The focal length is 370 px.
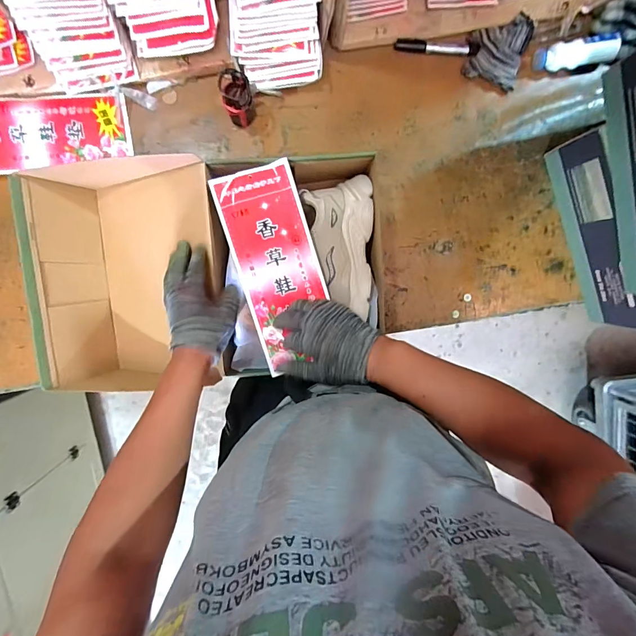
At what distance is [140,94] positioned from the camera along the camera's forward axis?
621 mm

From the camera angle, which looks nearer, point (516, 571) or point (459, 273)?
point (516, 571)

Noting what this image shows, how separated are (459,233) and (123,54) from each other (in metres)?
0.64

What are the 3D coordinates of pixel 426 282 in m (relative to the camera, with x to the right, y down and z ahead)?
(0.202, -0.067, 0.690)

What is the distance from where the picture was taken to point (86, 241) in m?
0.63

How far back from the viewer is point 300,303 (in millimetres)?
488

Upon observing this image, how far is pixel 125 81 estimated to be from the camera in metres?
0.60

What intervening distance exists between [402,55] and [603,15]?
337 mm

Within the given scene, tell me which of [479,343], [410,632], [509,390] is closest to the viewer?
[410,632]

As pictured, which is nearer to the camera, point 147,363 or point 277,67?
point 277,67

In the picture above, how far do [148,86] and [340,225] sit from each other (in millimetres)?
408

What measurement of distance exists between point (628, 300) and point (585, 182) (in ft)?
0.68

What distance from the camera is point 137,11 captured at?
53.9cm

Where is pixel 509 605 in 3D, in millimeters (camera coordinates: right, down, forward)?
(99, 148, 191)

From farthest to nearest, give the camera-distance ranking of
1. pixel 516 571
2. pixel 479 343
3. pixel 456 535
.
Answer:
pixel 479 343 > pixel 456 535 > pixel 516 571

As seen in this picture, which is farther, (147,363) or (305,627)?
(147,363)

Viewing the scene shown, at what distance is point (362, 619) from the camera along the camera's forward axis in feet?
0.62

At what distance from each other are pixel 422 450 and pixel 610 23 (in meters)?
0.78

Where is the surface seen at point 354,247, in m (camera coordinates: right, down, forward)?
(0.057, -0.110, 0.577)

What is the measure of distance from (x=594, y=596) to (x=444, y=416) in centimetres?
21.7

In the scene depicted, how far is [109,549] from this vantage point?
0.34 metres

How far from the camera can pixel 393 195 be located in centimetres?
67.4

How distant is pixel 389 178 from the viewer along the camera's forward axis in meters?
0.67
